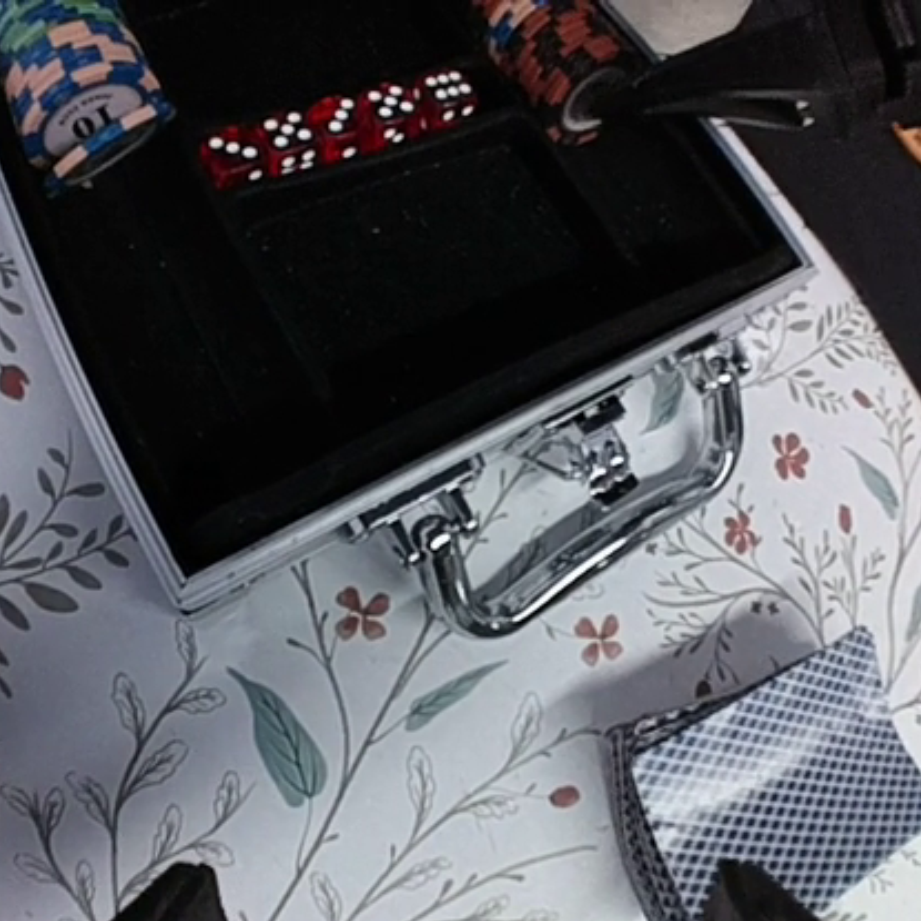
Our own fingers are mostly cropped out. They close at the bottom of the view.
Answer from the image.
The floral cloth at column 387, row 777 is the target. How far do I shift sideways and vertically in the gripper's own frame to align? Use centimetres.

left by 1.8 centimetres, down by 4.1 centimetres

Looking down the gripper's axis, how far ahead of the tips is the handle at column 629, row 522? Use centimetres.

11.5 centimetres

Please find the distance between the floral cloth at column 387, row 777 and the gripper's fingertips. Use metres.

0.080 metres

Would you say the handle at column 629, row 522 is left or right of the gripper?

right

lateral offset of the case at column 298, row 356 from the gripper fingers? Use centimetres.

left by 3.8 centimetres

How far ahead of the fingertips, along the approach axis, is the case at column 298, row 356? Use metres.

0.105 metres

